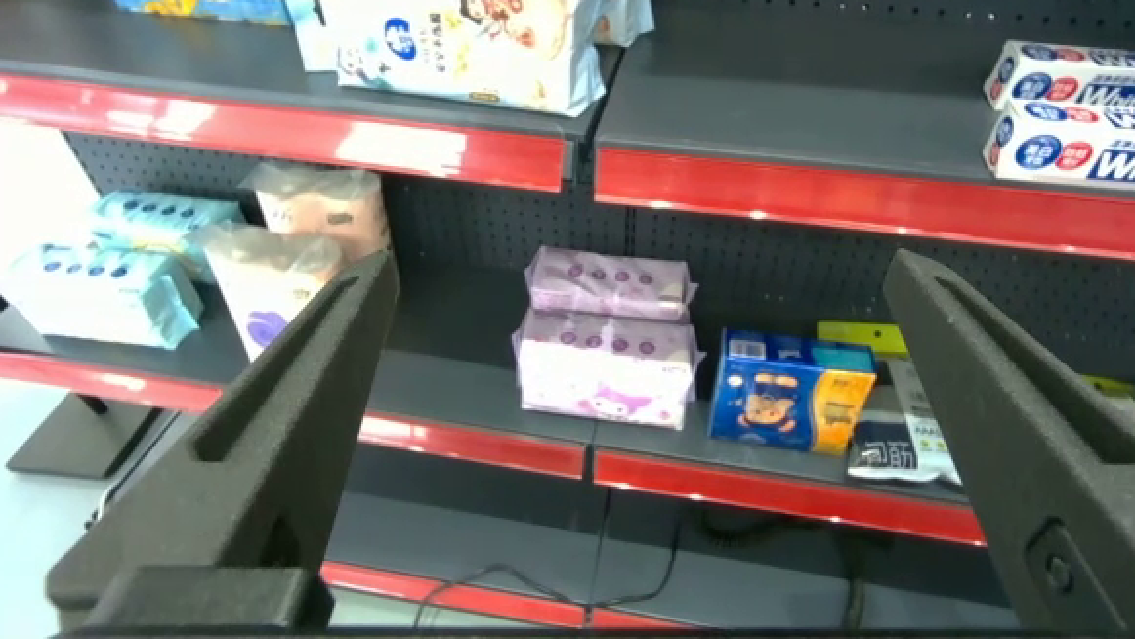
Q: Tell me the distance from the viewpoint to the blue box at pixel x=774, y=385. Use cm. Digits only.
A: 69.1
Q: I'd like to know the width of the blue box at pixel x=774, y=385. Use cm. Digits only.
A: 16.3
